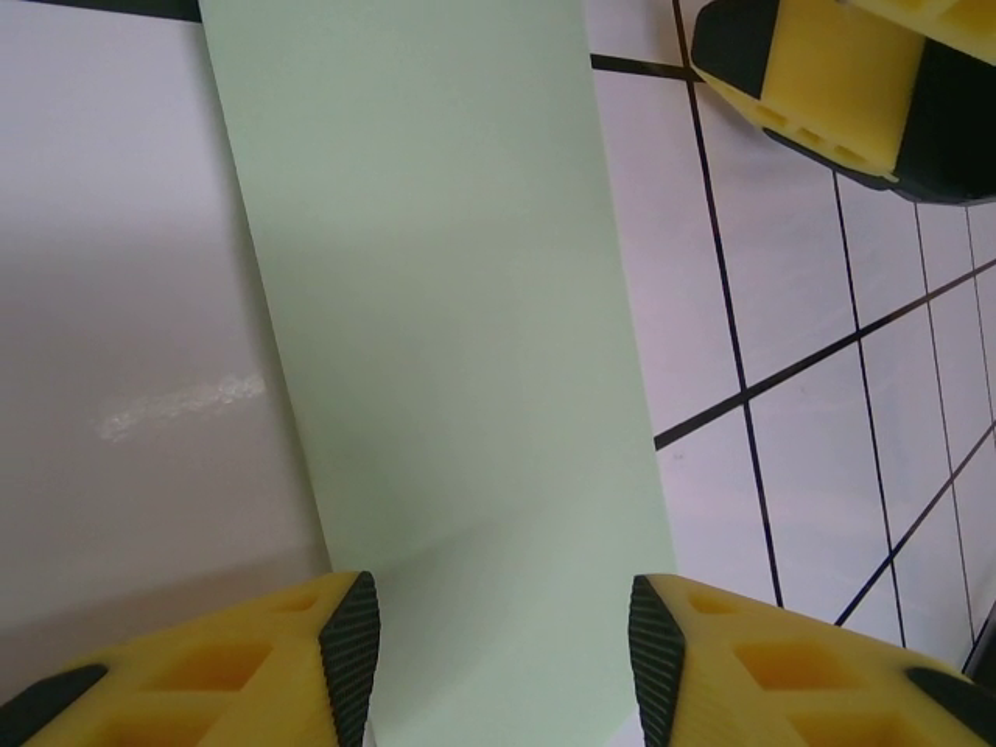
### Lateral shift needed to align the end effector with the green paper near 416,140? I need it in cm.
left: 1.7 centimeters

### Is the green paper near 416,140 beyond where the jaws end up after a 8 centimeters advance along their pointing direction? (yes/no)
no

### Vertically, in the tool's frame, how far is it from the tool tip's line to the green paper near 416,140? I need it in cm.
up: 6.0 centimeters

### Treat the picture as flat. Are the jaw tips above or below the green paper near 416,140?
below

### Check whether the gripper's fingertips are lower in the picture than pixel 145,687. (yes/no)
no

